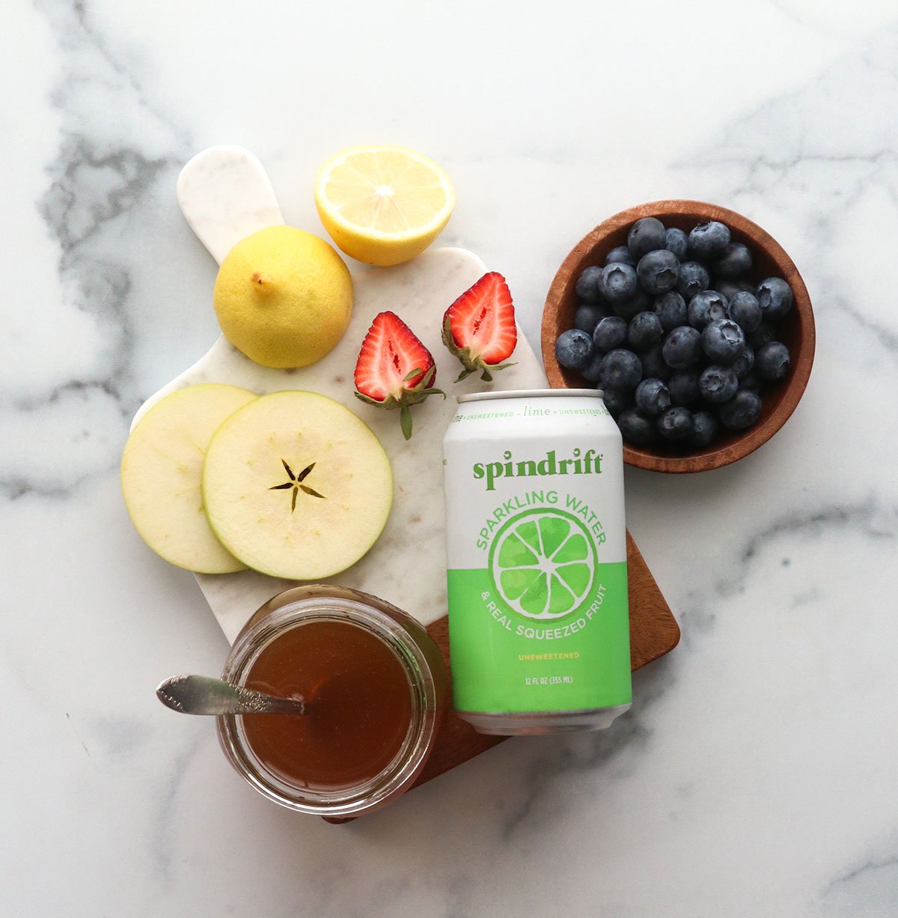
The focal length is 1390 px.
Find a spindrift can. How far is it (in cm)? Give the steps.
Position in the image: (536, 563)
Opposite edges: (531, 392), (542, 731)
Span in pixels = √((542 - 531)² + (731 - 392)²) = 339 px
Actual span ≈ 12.0 cm
Depth = focal length · actual span / span in pixels = 1390 · 12.0 / 339 = 49.2 cm
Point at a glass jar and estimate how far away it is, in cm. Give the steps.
Position in the image: (320, 732)
Opposite edges: (320, 815), (352, 589)
Span in pixels = √((352 - 320)² + (815 - 589)²) = 228 px
Actual span ≈ 8.1 cm
Depth = focal length · actual span / span in pixels = 1390 · 8.1 / 228 = 49.4 cm
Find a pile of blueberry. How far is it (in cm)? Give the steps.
Position in the image: (678, 334)
Opposite edges: (641, 220), (711, 441)
Span in pixels = √((711 - 641)² + (441 - 220)²) = 232 px
Actual span ≈ 8.9 cm
Depth = focal length · actual span / span in pixels = 1390 · 8.9 / 232 = 53.3 cm
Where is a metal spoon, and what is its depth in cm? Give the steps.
Position in the image: (222, 698)
Opposite edges: (156, 689), (304, 707)
Span in pixels = √((304 - 156)² + (707 - 689)²) = 149 px
Actual span ≈ 4.9 cm
Depth = focal length · actual span / span in pixels = 1390 · 4.9 / 149 = 45.7 cm
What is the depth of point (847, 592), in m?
0.567
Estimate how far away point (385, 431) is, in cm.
55.1
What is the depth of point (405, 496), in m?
0.549
